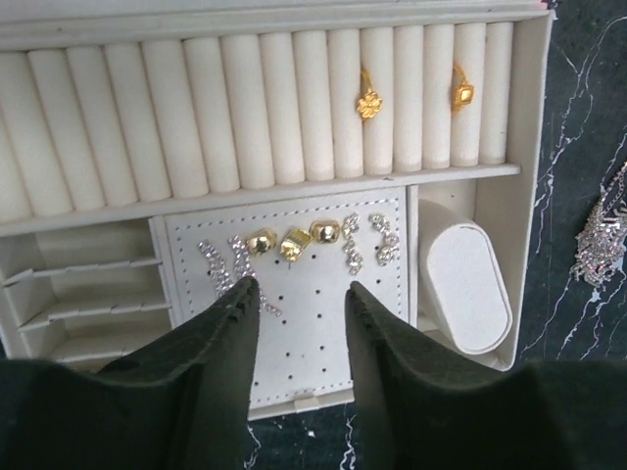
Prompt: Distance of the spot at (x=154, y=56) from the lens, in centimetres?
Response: 15.3

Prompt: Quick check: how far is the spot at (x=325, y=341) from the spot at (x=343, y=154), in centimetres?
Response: 8.5

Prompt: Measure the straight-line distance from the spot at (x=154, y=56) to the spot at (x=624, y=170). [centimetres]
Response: 30.5

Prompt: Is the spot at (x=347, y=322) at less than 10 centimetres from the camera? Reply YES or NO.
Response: NO

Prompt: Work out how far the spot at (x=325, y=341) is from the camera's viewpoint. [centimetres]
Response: 19.6

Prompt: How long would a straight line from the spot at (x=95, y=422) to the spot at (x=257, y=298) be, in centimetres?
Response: 10.0

